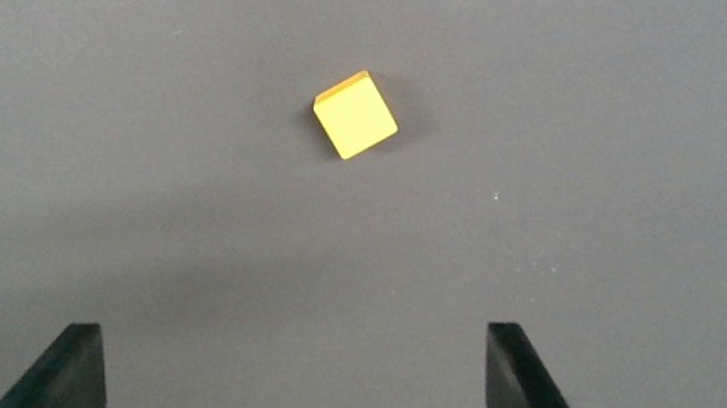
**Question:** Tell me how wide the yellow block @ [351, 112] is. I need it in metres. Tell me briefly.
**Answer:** The physical width of the yellow block @ [351, 112] comes out to 0.050 m.

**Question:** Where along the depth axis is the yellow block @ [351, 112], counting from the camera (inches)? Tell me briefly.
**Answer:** From where the picture was taken, the yellow block @ [351, 112] is about 20.1 in away.

